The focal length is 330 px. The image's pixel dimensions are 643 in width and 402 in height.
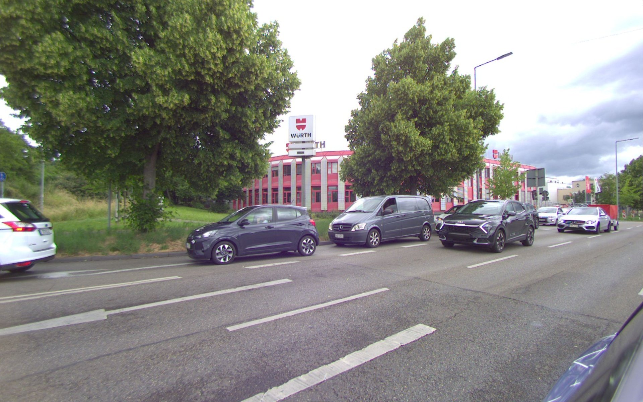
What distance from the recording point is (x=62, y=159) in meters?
11.0

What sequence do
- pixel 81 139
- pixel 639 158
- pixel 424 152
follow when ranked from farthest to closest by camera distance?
pixel 639 158 > pixel 424 152 > pixel 81 139

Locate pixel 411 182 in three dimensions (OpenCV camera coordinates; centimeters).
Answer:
(601, -92, 2112)

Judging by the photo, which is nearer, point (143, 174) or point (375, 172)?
point (143, 174)

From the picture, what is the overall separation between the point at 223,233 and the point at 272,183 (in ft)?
120

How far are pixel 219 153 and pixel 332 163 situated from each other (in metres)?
29.4

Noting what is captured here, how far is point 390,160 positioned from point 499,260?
11074 mm

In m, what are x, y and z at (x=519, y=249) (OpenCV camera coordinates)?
(6.46, 1.59, 10.61)

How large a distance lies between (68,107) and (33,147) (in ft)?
11.7

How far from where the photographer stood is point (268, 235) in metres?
8.92

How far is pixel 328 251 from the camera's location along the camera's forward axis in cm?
1028

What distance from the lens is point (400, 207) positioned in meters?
12.5

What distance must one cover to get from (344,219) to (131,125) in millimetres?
7588

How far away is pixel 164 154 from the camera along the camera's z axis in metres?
11.1

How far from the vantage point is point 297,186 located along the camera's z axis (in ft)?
138

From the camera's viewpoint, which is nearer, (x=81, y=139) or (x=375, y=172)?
(x=81, y=139)

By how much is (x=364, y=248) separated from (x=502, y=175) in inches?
918

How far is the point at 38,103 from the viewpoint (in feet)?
34.7

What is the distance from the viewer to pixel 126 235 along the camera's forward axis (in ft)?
36.6

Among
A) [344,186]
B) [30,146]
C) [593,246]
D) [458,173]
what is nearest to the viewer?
[30,146]

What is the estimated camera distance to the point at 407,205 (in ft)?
41.9

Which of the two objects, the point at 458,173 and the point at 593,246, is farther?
the point at 458,173

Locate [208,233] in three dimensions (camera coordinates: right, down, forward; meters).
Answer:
(-2.72, 0.87, 8.27)
